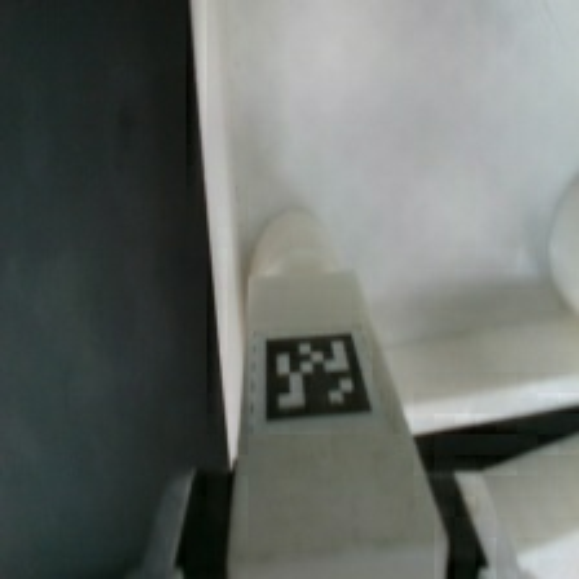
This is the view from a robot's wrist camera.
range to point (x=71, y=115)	13.9cm
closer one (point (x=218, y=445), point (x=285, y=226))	Point (x=285, y=226)
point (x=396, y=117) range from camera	14.5cm
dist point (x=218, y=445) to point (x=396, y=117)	10.2cm
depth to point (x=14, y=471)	16.8cm
